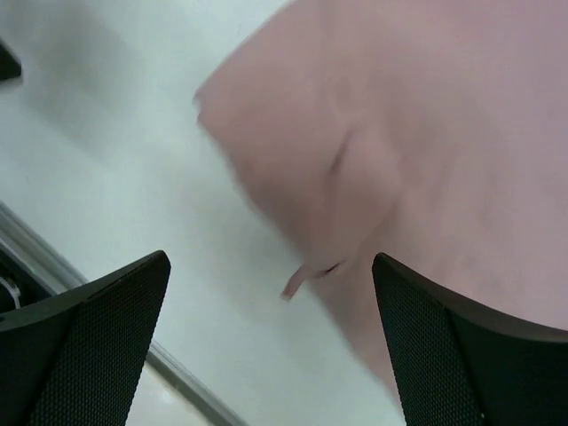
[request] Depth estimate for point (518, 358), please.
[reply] 5.7 cm
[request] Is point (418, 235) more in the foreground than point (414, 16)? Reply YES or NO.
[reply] NO
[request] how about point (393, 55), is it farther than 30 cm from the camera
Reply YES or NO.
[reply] NO
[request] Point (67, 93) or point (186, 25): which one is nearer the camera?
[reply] point (186, 25)
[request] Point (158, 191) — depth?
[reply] 31.3 cm
